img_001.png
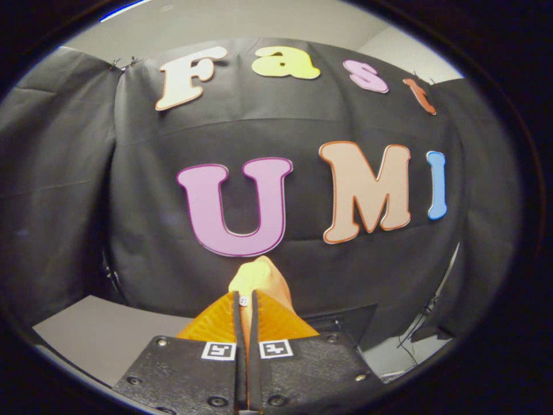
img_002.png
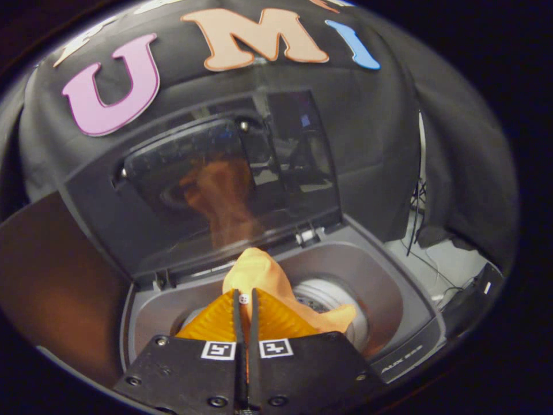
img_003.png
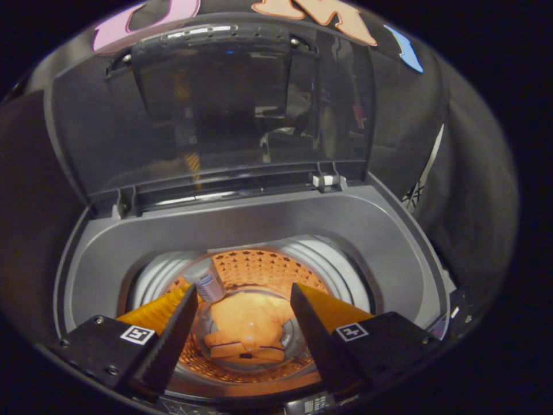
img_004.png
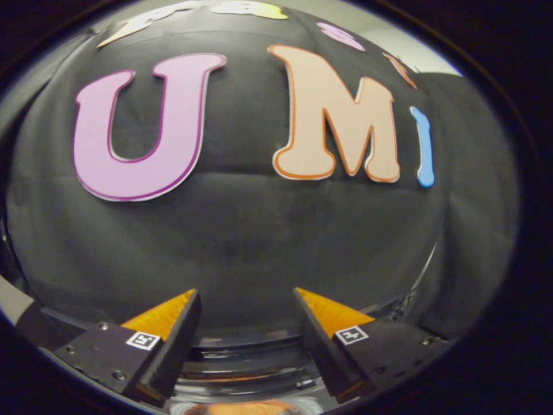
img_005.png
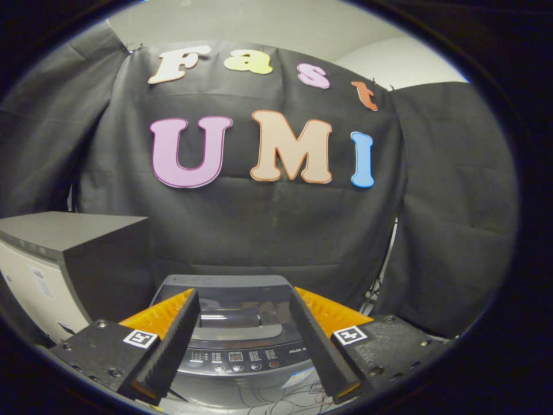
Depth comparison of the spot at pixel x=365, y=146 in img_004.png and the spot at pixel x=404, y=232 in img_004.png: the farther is the spot at pixel x=404, y=232 in img_004.png.
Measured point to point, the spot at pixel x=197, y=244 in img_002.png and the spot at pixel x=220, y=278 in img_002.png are 6.0 centimeters apart.
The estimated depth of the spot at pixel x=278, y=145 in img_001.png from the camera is 45.8 centimeters.
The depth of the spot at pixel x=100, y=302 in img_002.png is 13.0 centimeters.
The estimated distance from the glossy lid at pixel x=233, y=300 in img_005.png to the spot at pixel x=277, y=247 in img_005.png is 32.0 centimeters.
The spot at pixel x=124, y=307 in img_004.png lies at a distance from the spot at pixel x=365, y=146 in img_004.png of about 61.7 centimeters.
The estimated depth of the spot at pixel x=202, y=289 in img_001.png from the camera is 49.5 centimeters.
